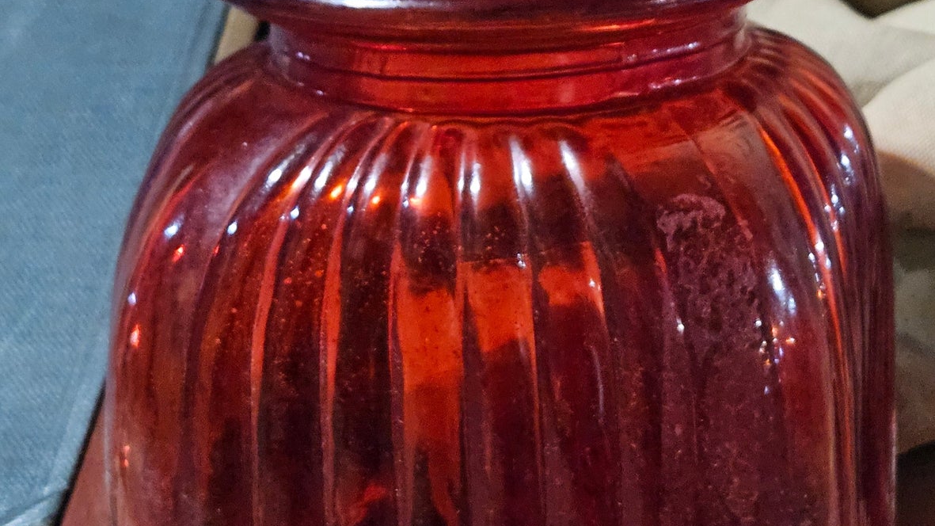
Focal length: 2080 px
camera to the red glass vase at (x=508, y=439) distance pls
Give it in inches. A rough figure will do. Depth: 14 inches.
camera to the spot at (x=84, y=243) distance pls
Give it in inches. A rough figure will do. Depth: 19 inches.
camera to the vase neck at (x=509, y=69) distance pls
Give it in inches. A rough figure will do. Depth: 14 inches.
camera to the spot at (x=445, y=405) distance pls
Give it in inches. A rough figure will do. Depth: 14 inches.
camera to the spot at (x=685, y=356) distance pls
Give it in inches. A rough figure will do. Depth: 14 inches.
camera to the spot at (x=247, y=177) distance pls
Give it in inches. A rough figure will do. Depth: 14 inches.
